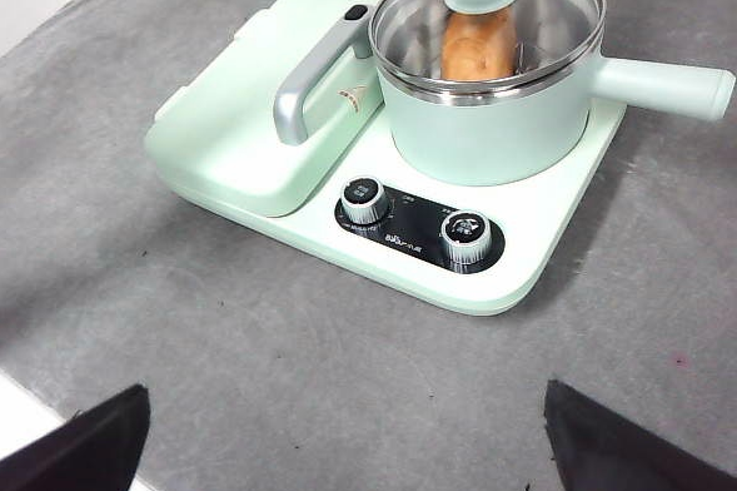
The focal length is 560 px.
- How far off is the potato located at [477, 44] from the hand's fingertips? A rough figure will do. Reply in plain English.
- About 0.33 meters straight-line.
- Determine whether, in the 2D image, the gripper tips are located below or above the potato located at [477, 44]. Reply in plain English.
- The gripper tips appear below the potato located at [477, 44] in the 2D image.
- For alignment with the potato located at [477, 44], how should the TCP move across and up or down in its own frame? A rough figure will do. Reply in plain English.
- It's 0.09 meters to the right and 0.07 meters up in the gripper's frame.
